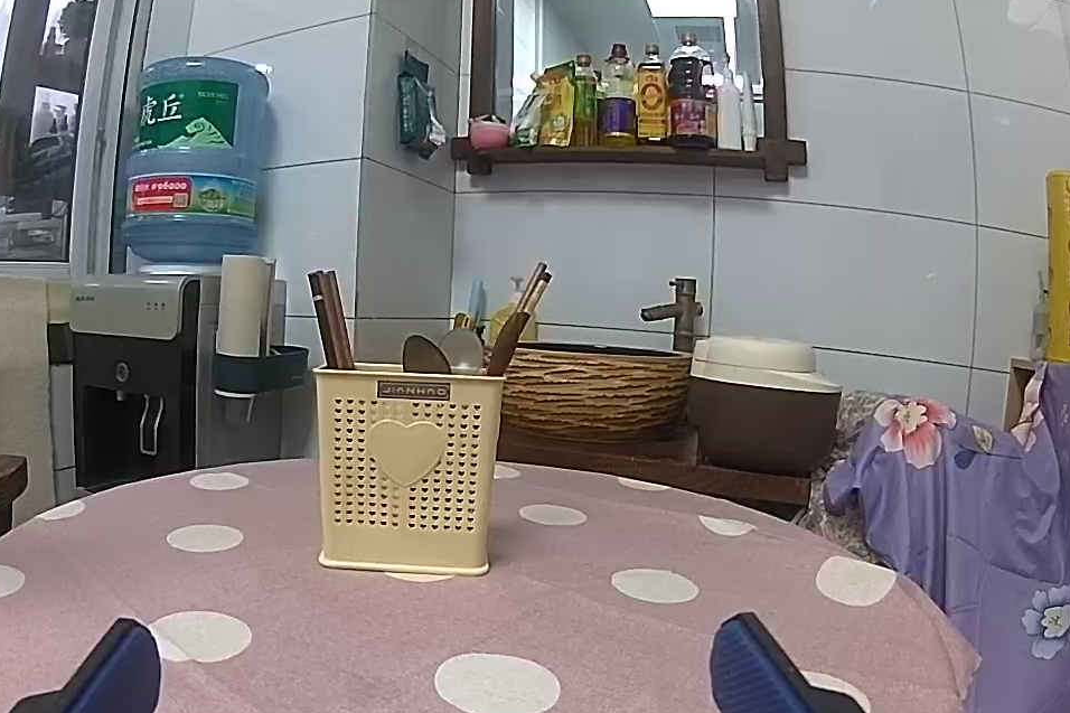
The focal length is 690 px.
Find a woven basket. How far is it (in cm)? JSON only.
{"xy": [576, 392], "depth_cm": 104.6}
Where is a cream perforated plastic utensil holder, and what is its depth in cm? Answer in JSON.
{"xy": [409, 447], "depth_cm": 50.6}
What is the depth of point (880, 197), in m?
1.133
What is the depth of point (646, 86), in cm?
123.5
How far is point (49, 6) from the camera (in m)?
1.064
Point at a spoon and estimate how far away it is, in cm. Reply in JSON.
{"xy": [421, 356], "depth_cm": 54.5}
